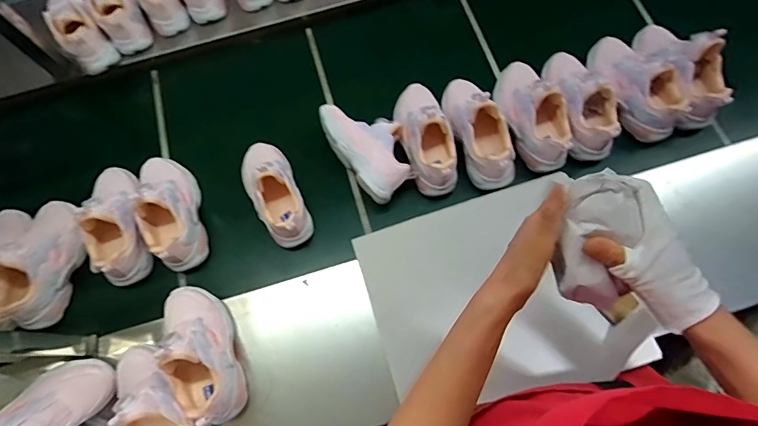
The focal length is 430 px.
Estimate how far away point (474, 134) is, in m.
0.671
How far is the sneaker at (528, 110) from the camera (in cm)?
72.0
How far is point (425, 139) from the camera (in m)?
0.670
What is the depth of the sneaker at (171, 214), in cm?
69.4
